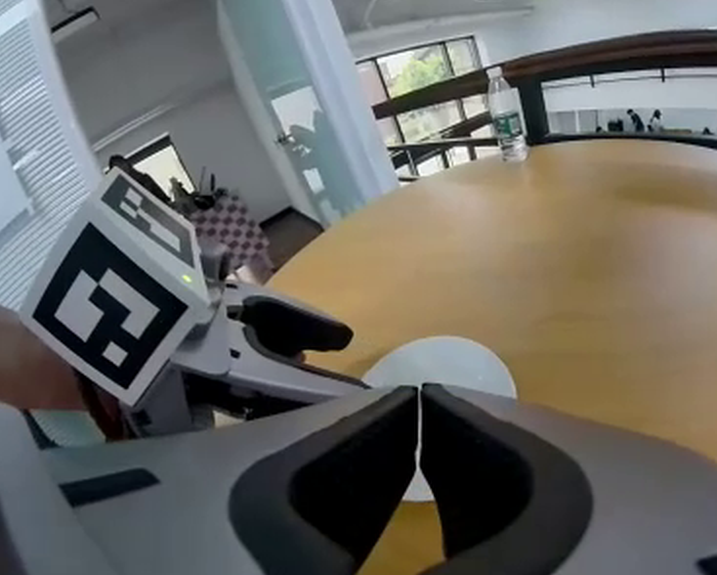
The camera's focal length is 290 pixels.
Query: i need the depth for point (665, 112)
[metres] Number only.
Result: 2.59
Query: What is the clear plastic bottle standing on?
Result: The bottle is standing on the wooden table, near its far edge.
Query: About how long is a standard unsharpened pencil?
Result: About 19 centimetres
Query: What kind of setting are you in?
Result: You are indoors, in a bright room with large windows and a dark railing.
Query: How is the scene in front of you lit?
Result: Brightly, with daylight from windows
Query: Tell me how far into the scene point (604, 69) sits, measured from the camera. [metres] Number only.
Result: 0.38
